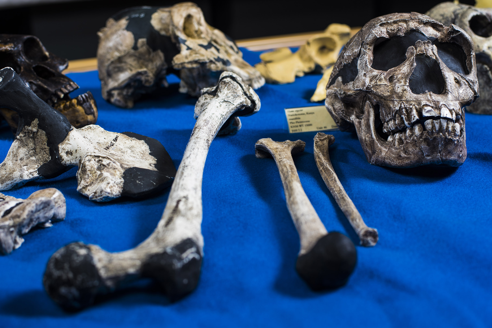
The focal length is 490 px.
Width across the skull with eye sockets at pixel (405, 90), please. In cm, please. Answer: 16.5
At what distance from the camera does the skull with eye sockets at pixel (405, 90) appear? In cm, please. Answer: 50.9
